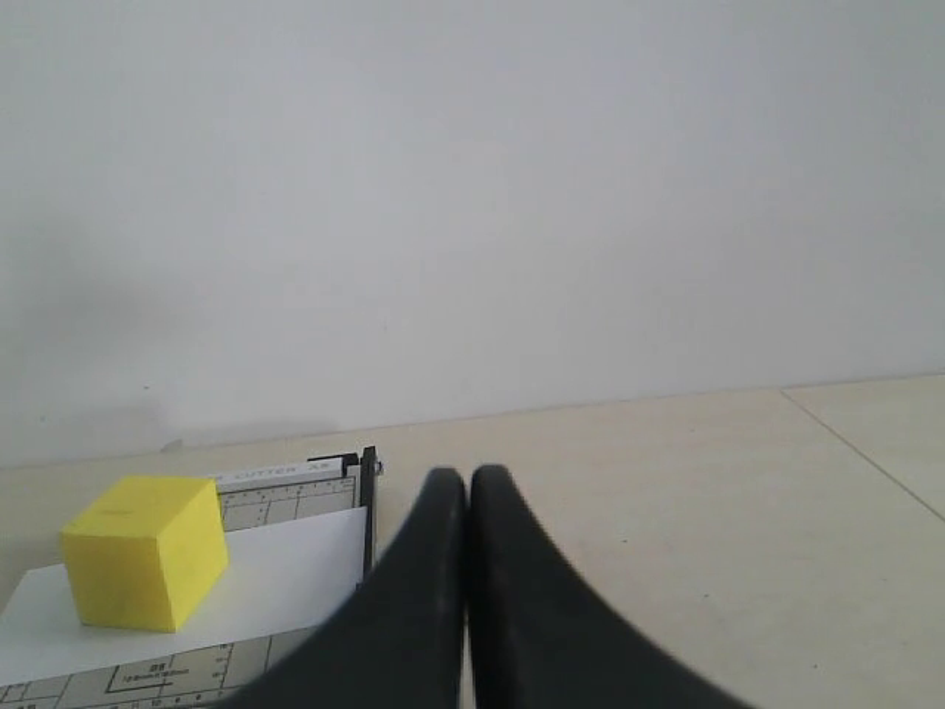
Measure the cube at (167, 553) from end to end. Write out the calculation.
Real size ≈ 9.0 cm
Edges: (62, 550), (225, 556)
Size in the image = √((225 - 62)² + (556 - 550)²) = 163 px
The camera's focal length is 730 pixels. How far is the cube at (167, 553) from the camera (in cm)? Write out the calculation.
Depth = focal length × real size / size in the image = 730 × 9.0 / 163 = 40.3 cm
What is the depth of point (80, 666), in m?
0.388
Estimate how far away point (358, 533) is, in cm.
48.3
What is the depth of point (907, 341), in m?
0.741
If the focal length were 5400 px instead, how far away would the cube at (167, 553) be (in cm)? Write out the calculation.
Depth = focal length × real size / size in the image = 5400 × 9.0 / 163 = 298.2 cm
